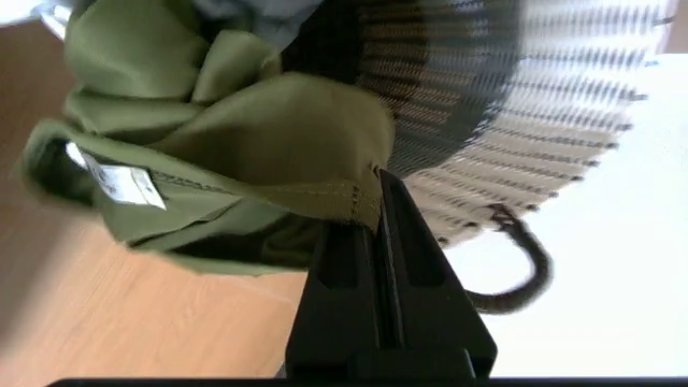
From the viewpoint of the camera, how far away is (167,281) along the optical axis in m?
0.628

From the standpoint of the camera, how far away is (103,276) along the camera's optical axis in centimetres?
57.1

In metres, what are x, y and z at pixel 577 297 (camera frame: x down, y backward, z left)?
(0.151, -0.524, -0.346)

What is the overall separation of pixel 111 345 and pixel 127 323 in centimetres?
5.1

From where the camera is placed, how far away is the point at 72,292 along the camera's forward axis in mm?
554

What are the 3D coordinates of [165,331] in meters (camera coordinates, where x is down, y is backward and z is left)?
(0.255, -0.659, 0.340)

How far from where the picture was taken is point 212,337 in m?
0.715

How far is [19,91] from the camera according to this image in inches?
17.23

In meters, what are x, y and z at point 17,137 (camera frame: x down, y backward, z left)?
(-0.077, -0.452, 0.428)

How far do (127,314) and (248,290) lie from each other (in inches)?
8.47

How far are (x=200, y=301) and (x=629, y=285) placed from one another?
70.3cm

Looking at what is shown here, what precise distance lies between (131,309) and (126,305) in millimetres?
11

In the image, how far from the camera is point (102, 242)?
1.800 ft

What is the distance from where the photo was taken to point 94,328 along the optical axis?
59.3 centimetres

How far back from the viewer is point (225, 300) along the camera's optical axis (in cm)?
70.1

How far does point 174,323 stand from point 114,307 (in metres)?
0.109

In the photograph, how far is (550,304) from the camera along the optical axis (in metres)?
0.549
